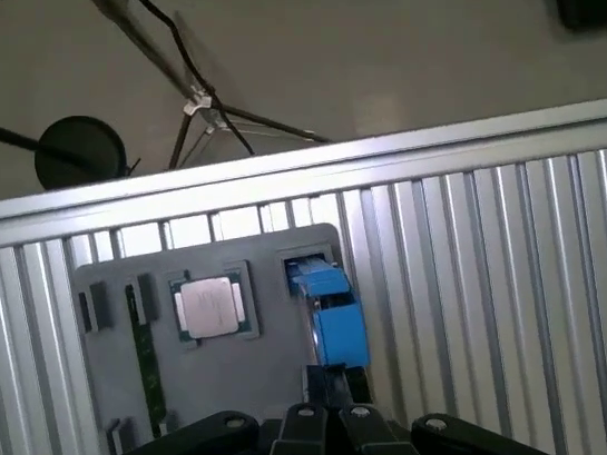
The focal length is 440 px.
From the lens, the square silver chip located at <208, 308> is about 31.9 centimetres away.
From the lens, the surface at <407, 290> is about 34.3 centimetres away.
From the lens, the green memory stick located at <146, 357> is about 31.5 centimetres away.
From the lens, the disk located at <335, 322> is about 18.2 centimetres away.
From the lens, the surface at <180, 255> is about 33.3 centimetres away.
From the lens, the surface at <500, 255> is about 34.5 centimetres away.
